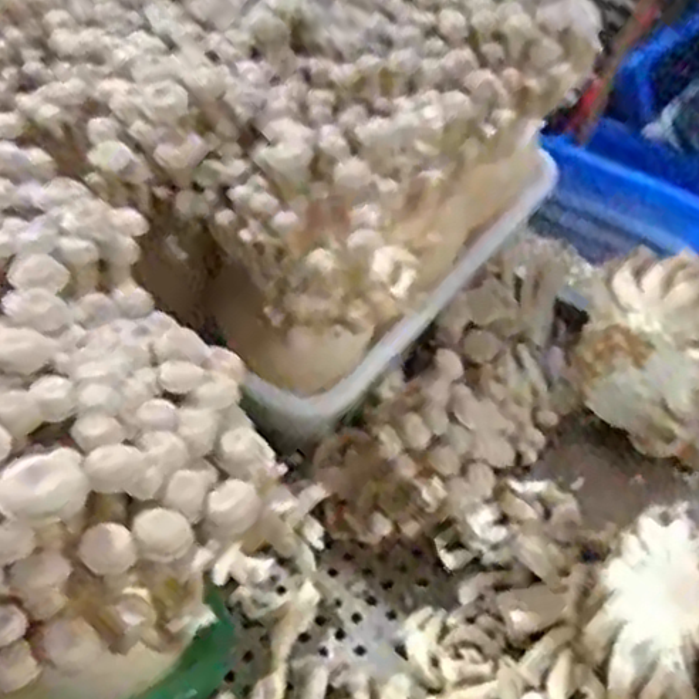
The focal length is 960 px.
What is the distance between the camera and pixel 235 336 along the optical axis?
816 mm

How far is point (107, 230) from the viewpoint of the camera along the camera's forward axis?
0.62m

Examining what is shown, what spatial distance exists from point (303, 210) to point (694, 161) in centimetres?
199.2

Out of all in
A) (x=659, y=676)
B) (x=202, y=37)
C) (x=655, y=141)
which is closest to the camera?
(x=659, y=676)

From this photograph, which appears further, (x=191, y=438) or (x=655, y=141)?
(x=655, y=141)

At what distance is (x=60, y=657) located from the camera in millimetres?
445

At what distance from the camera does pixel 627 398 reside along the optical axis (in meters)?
0.85

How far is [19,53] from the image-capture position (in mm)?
831

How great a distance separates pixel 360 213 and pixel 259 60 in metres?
0.22

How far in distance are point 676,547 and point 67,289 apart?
0.45 metres

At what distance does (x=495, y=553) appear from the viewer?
77.5 cm

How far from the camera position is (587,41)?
0.90m

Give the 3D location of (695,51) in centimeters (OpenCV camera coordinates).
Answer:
(87.0, -74.7, 245.2)

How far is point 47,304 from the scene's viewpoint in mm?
541

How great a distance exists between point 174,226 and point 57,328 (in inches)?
9.15

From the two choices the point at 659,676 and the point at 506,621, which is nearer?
the point at 659,676

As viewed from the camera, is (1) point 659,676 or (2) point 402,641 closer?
(1) point 659,676

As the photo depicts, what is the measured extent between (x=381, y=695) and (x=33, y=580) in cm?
31.5

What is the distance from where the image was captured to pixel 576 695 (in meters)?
0.69

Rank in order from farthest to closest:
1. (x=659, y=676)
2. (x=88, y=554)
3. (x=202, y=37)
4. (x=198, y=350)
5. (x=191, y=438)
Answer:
1. (x=202, y=37)
2. (x=659, y=676)
3. (x=198, y=350)
4. (x=191, y=438)
5. (x=88, y=554)

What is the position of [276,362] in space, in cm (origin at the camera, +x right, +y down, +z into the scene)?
(-6.4, 1.2, 83.3)

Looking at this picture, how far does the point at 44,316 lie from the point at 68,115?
10.92 inches

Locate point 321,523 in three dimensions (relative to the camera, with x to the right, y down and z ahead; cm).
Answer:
(-2.4, 14.8, 80.8)
